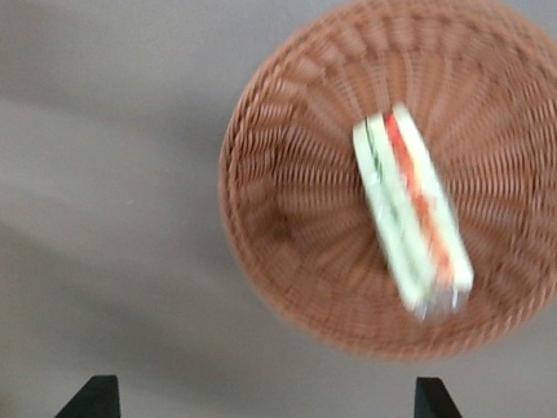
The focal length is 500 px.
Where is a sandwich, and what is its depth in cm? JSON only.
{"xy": [412, 210], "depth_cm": 35.2}
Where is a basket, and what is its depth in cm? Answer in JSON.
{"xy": [266, 229], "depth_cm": 43.4}
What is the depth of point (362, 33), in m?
0.37
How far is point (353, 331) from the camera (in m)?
0.44
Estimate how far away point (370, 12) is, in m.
0.35
